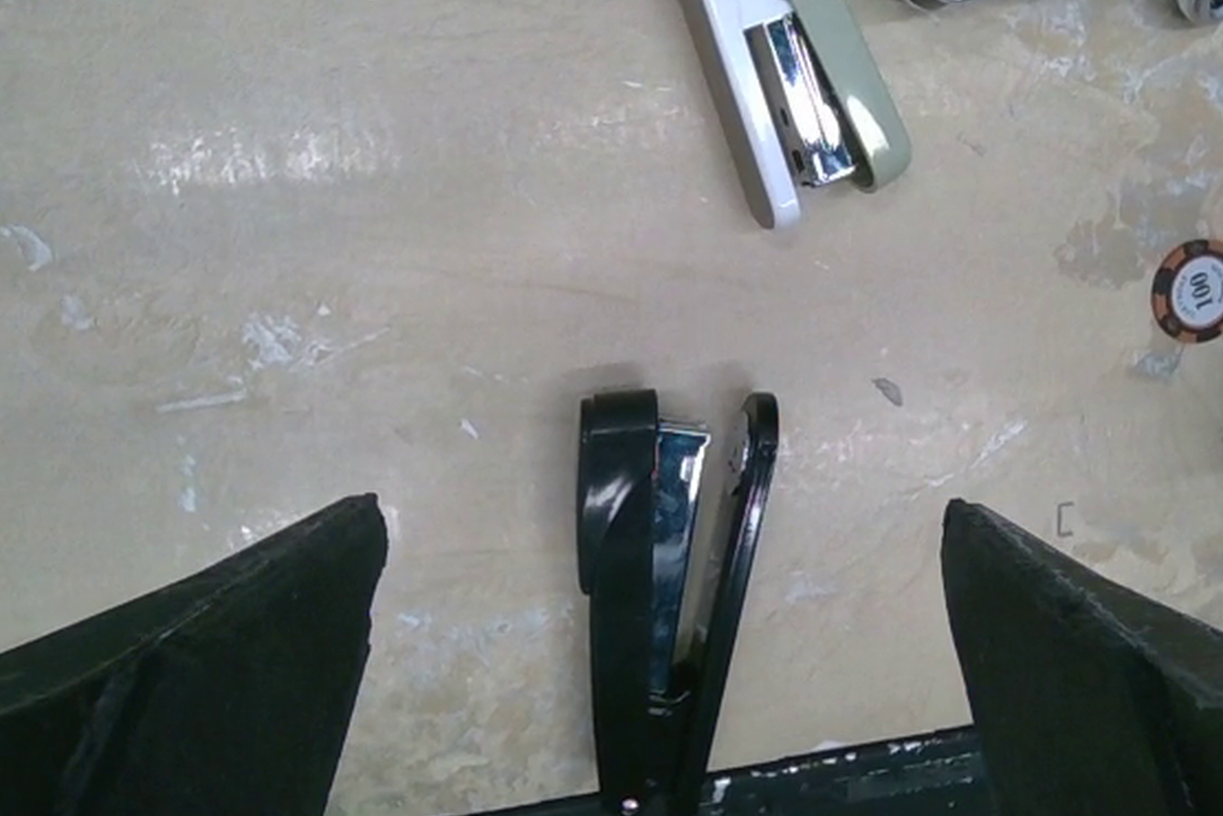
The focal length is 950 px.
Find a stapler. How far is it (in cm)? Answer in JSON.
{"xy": [792, 75], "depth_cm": 28.7}
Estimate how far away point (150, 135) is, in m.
0.277
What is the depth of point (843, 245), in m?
0.327
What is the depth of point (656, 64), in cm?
30.3
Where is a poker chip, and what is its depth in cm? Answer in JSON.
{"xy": [1202, 284], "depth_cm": 35.7}
